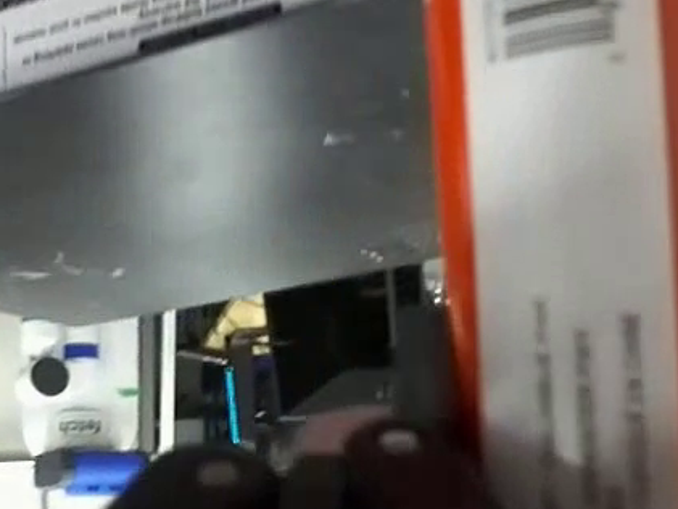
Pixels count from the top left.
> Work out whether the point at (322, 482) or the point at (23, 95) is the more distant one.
The farther one is the point at (23, 95).
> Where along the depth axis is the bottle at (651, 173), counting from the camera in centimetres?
Maybe 11.4 cm.
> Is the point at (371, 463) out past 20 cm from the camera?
Nope.
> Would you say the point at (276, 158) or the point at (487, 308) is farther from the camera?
Looks like the point at (276, 158).
